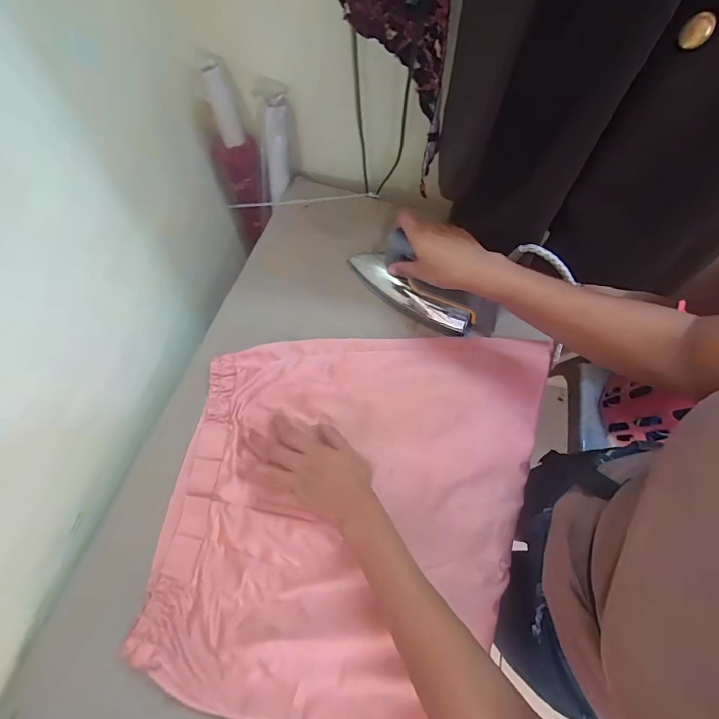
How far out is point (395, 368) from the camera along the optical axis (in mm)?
486

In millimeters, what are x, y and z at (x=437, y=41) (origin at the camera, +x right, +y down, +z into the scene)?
(76, -310, 350)

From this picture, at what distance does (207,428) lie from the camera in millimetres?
459

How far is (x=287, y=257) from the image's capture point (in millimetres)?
542

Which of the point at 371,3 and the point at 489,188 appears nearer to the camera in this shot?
the point at 371,3

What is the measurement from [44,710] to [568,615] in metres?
0.568

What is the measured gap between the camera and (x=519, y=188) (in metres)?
0.391

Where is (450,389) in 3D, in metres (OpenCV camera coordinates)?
(0.121, 0.040, 0.475)

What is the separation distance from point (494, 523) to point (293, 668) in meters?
0.271

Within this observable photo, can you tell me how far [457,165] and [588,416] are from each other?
2.458 feet

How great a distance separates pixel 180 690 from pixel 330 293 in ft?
1.602

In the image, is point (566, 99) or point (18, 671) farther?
point (18, 671)

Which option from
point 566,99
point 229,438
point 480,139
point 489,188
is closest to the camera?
point 566,99

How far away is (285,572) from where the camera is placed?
40.7 centimetres

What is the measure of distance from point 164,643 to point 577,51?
0.650m

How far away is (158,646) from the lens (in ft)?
1.242

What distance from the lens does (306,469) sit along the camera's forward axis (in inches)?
16.05

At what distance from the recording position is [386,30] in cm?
35.6

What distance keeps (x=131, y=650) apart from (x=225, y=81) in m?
0.691

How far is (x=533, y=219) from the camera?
414 mm

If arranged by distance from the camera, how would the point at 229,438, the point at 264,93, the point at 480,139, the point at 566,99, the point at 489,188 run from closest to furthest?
the point at 566,99
the point at 480,139
the point at 489,188
the point at 229,438
the point at 264,93

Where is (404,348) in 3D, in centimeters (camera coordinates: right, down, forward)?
(6.2, -1.5, 49.7)
